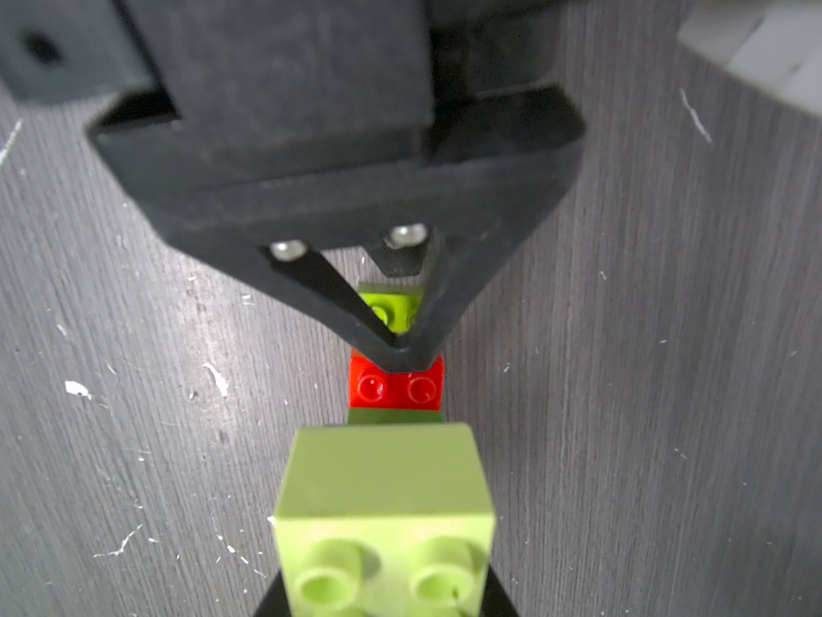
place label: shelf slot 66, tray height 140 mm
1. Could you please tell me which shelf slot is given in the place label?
The place label gives shelf slot 66.
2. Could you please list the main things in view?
Black gripper, green bricks, red brick, grey surface
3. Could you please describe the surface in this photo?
It is a grey, streaky surface with pale scratches and marks.
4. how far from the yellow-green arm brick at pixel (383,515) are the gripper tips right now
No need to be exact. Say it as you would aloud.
forty-five millimetres
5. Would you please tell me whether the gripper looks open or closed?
Closed, with its tips together.
